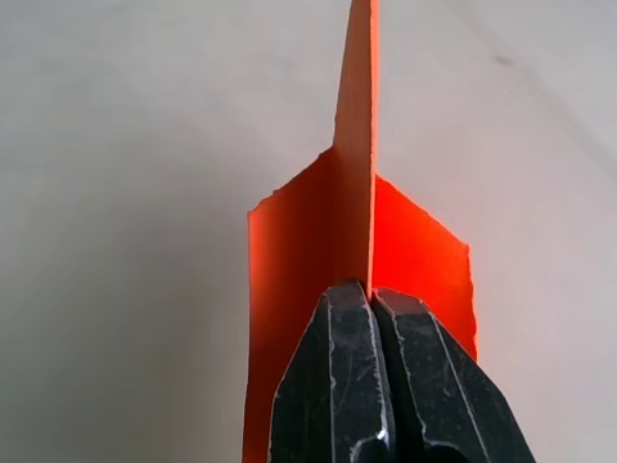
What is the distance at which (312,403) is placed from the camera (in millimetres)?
62

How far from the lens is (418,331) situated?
2.86 inches

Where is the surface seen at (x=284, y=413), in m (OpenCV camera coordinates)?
(-0.003, 0.023, 0.063)

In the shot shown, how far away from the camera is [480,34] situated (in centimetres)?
20.1

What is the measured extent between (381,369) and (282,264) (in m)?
0.07

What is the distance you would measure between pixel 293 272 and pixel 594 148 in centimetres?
12.6

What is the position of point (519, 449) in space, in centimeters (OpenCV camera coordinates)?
(2.5, 2.6, 5.8)

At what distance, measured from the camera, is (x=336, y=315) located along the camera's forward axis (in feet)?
0.25

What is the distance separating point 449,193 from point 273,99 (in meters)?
0.08

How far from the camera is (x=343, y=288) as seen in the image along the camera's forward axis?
0.292 ft

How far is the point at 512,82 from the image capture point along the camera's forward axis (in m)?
0.19

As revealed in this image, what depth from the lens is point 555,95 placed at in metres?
0.19

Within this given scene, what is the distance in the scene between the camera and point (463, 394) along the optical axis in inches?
2.51

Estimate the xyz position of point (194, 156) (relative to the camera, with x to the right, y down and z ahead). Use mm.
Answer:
(-43, -28, 192)

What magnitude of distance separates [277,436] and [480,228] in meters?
0.13

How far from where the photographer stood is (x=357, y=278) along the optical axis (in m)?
0.10

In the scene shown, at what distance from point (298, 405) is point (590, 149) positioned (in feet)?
0.54
